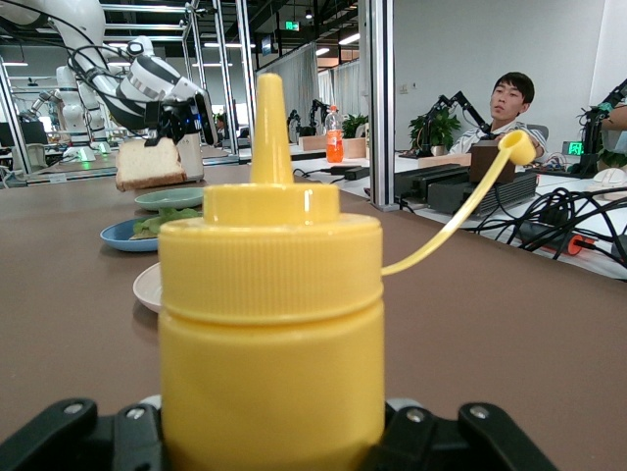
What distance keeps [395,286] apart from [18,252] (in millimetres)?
662

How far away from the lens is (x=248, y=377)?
8.5 centimetres

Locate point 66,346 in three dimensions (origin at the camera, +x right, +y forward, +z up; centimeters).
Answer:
(-23.9, 35.9, -10.5)

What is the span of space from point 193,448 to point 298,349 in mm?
35

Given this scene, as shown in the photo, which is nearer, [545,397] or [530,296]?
[545,397]

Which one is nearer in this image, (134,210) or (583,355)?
(583,355)

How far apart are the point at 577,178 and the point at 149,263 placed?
3.724 ft

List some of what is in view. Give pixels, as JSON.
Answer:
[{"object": "seated person", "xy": [509, 107]}]

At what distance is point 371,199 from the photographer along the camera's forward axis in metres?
0.847

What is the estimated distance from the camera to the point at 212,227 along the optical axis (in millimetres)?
82

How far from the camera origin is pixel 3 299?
18.67 inches

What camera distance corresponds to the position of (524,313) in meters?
0.370

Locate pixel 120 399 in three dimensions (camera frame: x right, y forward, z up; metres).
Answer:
(-0.148, 0.283, -0.122)

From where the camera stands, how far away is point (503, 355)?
12.14 inches

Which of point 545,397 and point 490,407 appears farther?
point 545,397

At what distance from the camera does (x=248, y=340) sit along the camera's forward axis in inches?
3.31

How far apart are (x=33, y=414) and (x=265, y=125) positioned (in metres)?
0.302

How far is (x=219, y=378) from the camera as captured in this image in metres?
0.086
